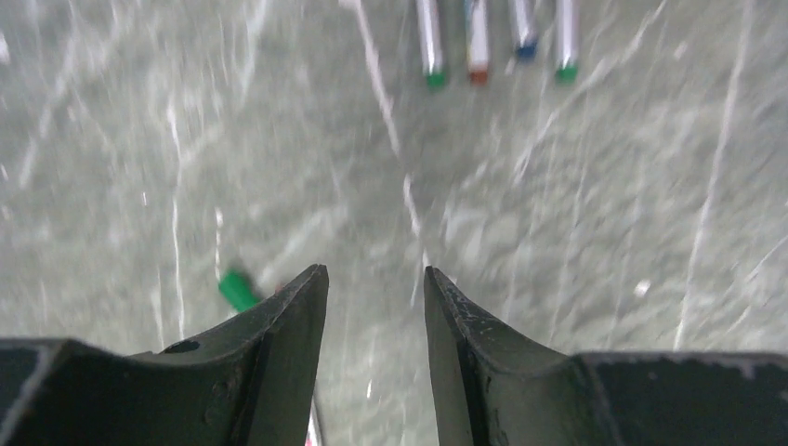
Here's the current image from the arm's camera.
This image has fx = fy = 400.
**If this photo is mirrored horizontally, which side of the green cap at x=233, y=283 will the small red plastic cap at x=477, y=76 be on, left or right?**
Left

**To close the gap between the green cap at x=233, y=283 and the small red plastic cap at x=477, y=76 by moving only the green cap at x=233, y=283, which way should the arm slide it in the image, right or left?**
Right

**If you slide a card upward over the picture from the bottom, which of the small red plastic cap at x=477, y=76 or the green cap at x=233, y=283 disappears sooner?**
The green cap

